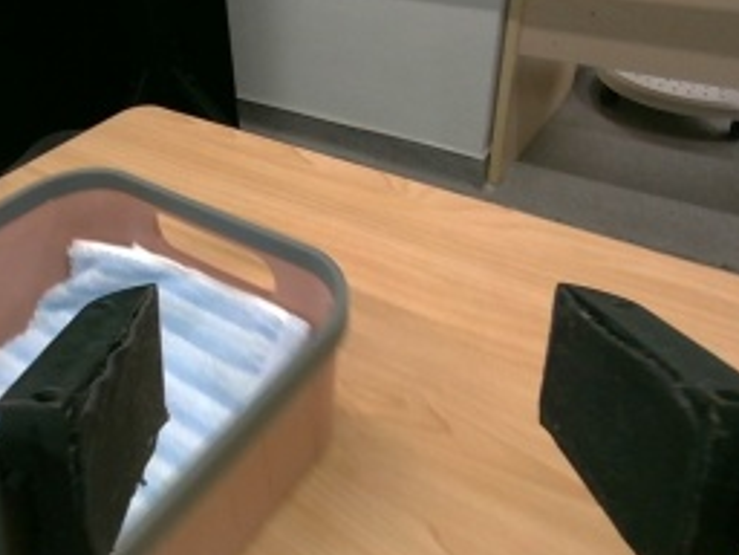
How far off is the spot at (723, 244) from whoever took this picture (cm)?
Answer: 134.0 centimetres
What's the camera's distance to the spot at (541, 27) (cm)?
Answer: 129.2 centimetres
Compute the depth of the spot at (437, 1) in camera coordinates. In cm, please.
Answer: 132.2 centimetres
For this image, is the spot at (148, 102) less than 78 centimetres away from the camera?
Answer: no
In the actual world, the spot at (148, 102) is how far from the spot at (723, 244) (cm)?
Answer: 127.7 centimetres
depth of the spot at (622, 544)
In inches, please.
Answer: 10.2 inches
